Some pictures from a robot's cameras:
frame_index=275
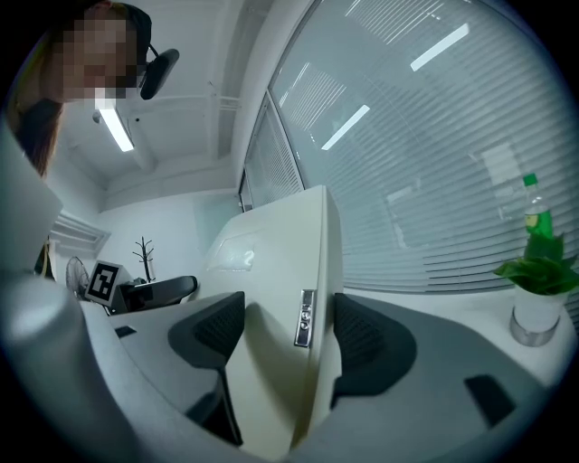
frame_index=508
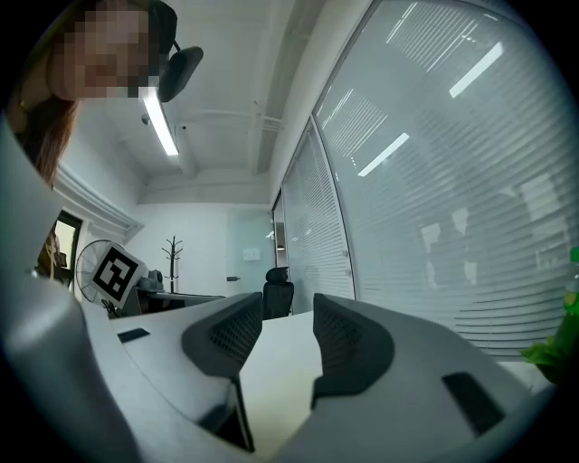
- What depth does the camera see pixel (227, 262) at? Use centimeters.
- 211 centimetres
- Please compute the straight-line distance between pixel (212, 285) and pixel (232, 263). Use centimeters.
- 48 centimetres
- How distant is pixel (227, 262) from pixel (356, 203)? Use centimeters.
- 214 centimetres
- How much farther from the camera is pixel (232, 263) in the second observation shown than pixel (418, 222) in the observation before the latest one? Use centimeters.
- 182 centimetres
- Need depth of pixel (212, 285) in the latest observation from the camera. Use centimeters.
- 192 centimetres
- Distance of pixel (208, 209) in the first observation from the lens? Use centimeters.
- 219 centimetres
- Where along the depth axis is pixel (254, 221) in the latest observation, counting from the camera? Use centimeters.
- 250 centimetres
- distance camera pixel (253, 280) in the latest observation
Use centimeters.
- 212 centimetres
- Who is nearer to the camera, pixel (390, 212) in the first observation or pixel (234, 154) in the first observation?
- pixel (390, 212) in the first observation
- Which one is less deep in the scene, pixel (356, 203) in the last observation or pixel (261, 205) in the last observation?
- pixel (356, 203) in the last observation
